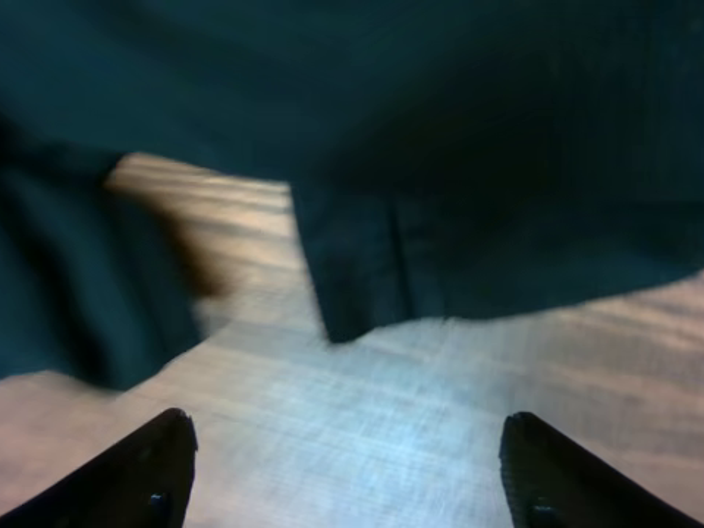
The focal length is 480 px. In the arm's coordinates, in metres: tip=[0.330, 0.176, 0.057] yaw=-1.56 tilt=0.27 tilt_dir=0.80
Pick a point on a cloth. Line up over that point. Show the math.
Cloth: at (534, 151)
Where the gripper would land: (382, 327)
Gap right in the picture ~ 0.041 m
Gap up in the picture ~ 0.056 m
Picture right, in the arm's axes = (cos(yaw), sin(yaw)) = (cos(-1.56), sin(-1.56)) = (0.011, -1.000)
Picture up, in the arm's axes = (-sin(yaw), cos(yaw)) = (1.000, 0.011)
Move = gap right * picture right + gap up * picture up = 0.041 * (0.011, -1.000) + 0.056 * (1.000, 0.011) = (0.056, -0.040) m
New position = tip + move = (0.330, 0.176) + (0.056, -0.040) = (0.386, 0.136) m
Length of the move = sqrt(0.056**2 + (-0.040)**2) = 0.069 m
Lined up to begin with (within 0.02 m)? 0.069 >= 0.02, so no
